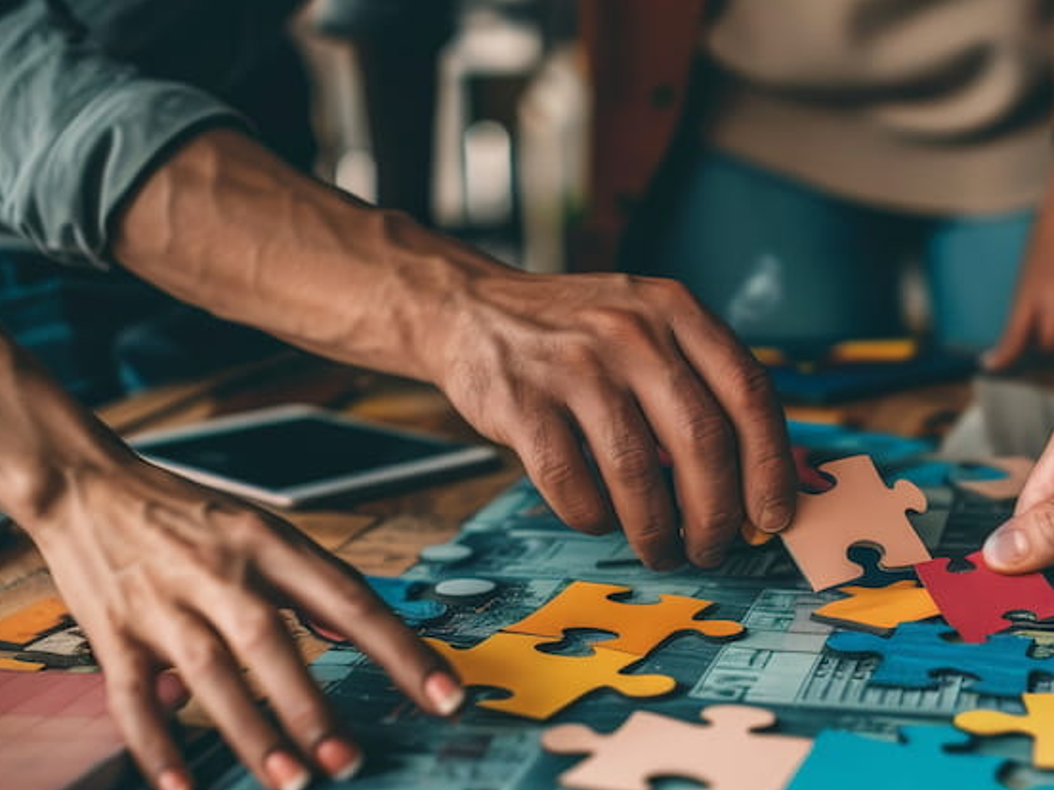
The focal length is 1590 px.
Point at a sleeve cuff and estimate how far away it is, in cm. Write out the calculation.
Location: (107, 165)
Edges: (23, 237), (195, 88)
Size in the image = √((195 - 23)² + (237 - 88)²) = 228 px
Real size ≈ 10.5 cm
Depth = focal length · real size / size in the image = 1590 · 10.5 / 228 = 73.2 cm
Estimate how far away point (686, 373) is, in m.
0.626
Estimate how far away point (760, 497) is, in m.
0.644
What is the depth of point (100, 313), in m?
1.009
